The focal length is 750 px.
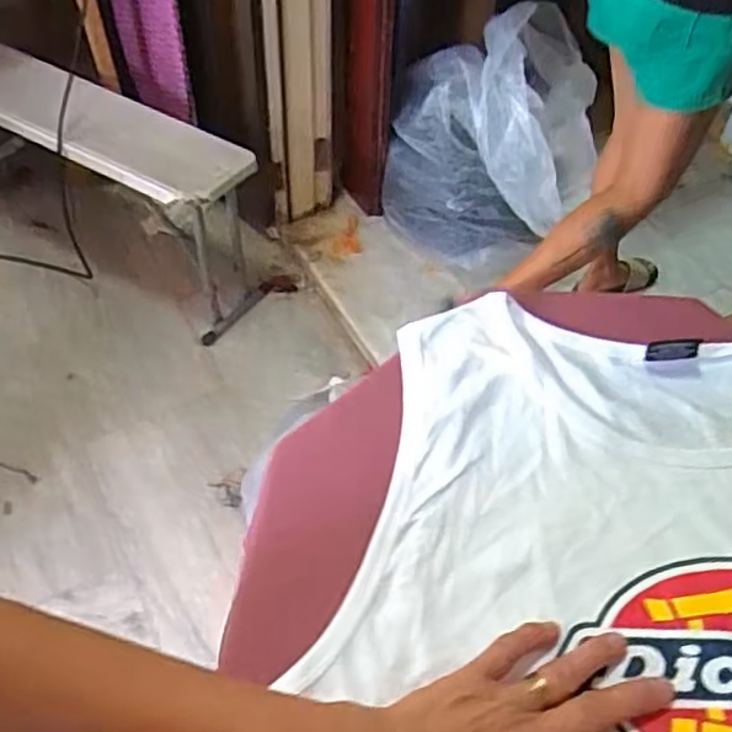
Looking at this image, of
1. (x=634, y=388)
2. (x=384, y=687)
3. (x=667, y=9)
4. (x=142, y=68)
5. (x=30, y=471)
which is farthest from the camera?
(x=142, y=68)

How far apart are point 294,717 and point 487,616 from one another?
128 millimetres

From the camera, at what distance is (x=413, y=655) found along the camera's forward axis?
0.421 meters

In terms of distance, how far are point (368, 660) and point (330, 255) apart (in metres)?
1.441

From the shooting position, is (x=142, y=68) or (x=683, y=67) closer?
(x=683, y=67)

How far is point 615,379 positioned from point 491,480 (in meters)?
0.133

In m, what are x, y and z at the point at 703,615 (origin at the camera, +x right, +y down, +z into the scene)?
(0.198, 0.147, 0.427)

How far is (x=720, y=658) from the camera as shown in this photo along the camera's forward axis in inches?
16.10

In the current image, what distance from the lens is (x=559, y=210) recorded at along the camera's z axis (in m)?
1.628

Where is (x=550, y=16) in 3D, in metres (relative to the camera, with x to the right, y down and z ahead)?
(0.399, -0.754, 1.589)

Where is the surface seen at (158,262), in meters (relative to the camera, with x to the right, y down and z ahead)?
(-0.470, -0.236, 1.754)

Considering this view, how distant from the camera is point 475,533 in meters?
0.468

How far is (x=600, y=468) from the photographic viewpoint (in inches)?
19.45

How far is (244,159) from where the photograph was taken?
4.872ft

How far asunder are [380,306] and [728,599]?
1318 millimetres

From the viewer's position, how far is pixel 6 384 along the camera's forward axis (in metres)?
1.544

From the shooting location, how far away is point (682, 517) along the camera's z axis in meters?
0.469

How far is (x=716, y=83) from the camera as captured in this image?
119.4 centimetres

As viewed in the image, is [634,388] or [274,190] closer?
[634,388]

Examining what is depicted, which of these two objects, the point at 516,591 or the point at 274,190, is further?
the point at 274,190

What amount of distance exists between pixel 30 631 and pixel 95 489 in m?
1.135

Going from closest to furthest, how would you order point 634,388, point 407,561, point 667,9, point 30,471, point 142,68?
point 407,561 → point 634,388 → point 667,9 → point 30,471 → point 142,68

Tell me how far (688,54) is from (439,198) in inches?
25.44
